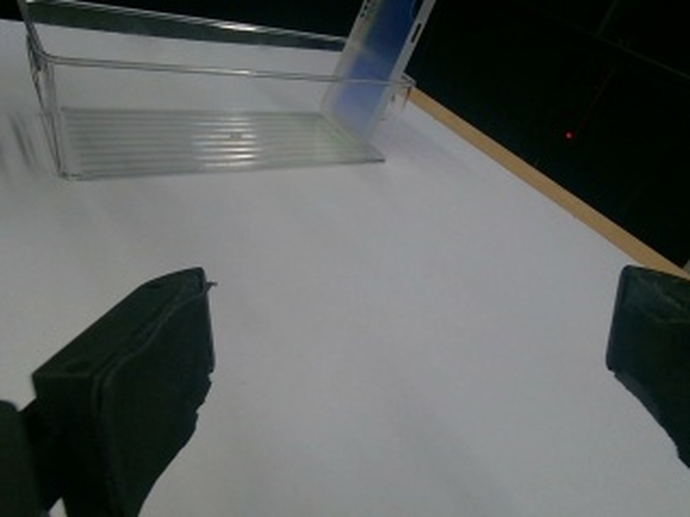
Which is at a greater distance from the camera, point (139, 179) or point (257, 477)? Reply in plain English. Answer: For point (139, 179) versus point (257, 477), the deeper object is point (139, 179).
What is the depth value of the blue card? Reply in plain English. Not visible? Then just say "skip". Answer: The range from the camera to the blue card is 15.8 inches.
Give the pixel coordinates of the tray. Not visible? Then just say "skip". Answer: (205, 119)
